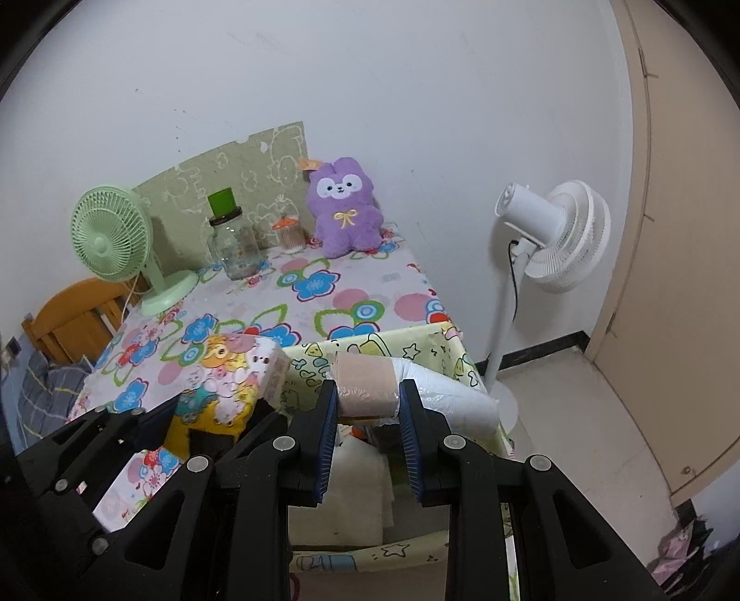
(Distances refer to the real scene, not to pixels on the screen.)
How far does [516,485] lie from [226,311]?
50.0cm

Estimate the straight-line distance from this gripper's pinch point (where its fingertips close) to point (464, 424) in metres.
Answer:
0.051

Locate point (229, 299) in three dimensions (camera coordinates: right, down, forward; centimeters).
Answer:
(-26.1, -3.4, 49.4)

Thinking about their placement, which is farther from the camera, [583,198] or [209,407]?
[583,198]

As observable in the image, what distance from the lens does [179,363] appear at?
1.215 feet

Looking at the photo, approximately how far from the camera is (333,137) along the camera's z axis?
536mm

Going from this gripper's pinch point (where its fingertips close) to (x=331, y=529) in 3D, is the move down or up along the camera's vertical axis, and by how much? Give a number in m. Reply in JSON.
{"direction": "down", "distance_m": 0.092}

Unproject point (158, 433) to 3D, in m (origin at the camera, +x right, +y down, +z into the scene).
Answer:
(-0.103, 0.058, 0.104)

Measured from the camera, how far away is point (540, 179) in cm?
62.8

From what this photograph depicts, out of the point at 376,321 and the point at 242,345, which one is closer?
the point at 242,345

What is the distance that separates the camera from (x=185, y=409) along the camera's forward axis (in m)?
0.115

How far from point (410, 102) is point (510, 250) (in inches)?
16.35

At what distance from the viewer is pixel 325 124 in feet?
1.689

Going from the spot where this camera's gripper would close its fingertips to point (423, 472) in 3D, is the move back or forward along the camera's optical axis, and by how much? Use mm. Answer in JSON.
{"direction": "back", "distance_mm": 59}

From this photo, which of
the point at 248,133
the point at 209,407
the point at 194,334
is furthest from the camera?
the point at 248,133

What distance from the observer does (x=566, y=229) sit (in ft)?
1.594

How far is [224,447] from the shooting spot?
0.346 feet

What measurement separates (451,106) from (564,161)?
393 millimetres

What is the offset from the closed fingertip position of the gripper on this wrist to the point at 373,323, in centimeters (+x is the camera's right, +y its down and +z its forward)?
(0.7, -2.8, 24.5)

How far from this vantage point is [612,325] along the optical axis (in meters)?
0.858

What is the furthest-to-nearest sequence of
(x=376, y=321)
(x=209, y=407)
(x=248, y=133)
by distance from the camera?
(x=248, y=133)
(x=376, y=321)
(x=209, y=407)

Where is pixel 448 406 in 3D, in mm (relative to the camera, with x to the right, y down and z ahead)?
(39, 43, 130)

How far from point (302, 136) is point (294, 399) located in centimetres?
55.7

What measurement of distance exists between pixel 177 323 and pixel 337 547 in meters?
0.500

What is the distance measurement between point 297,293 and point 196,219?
39.1 cm

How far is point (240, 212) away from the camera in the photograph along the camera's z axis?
49.6 cm
